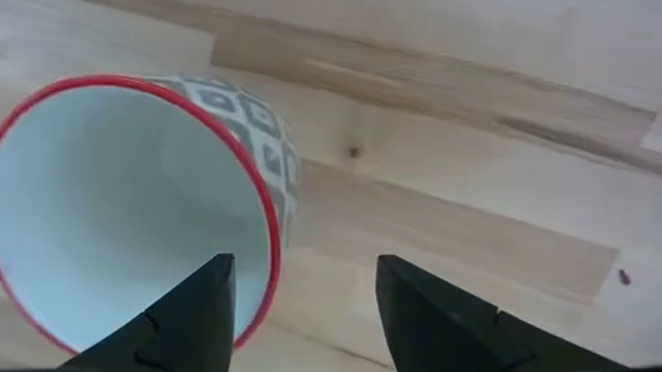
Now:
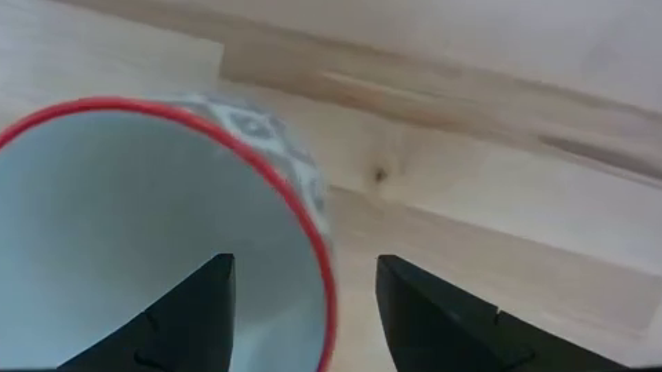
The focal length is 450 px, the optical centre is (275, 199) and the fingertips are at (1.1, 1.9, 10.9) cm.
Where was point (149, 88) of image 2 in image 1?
[144, 71]
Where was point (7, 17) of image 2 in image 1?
[27, 10]
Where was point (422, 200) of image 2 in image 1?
[394, 175]
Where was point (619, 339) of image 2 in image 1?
[571, 306]
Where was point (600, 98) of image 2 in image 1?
[554, 83]
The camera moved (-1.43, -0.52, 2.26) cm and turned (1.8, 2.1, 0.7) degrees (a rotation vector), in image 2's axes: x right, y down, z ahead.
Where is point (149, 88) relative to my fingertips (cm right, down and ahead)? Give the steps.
Match in image 1: (144, 71)
Lens distortion: small, but the parallax is too slight for a reliable depth
Depth by eye ~ 18.6 cm
Right of the camera = (x - centre x) * depth / focal length = (149 - 275) * 18.6 / 450 = -5.2 cm
Down from the camera = (y - centre y) * depth / focal length = (88 - 199) * 18.6 / 450 = -4.6 cm
Offset = (right, down, depth) - fingertips = (-5.2, -4.6, 18.6) - (1.1, 1.9, 10.9) = (-6.3, -6.5, 7.7) cm
If I closed now, would that point be between the fingertips? no
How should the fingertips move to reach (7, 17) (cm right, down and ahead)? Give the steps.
Match in image 1: (27, 10)
Lens distortion: small
Corrected for the turn = (27, 10) rotated by (-1.8, -2.1, -0.7) degrees = (6, 26)
Shift in y = 26 - 17 = 9 px, too small to triangulate
Depth by eye ~ 18.7 cm
Right of the camera ~ -11.3 cm
Down from the camera ~ -7.7 cm
Offset = (right, down, depth) - fingertips = (-11.3, -7.7, 18.7) - (1.1, 1.9, 10.9) = (-12.4, -9.6, 7.8) cm
If I closed now, would that point be between the fingertips? no
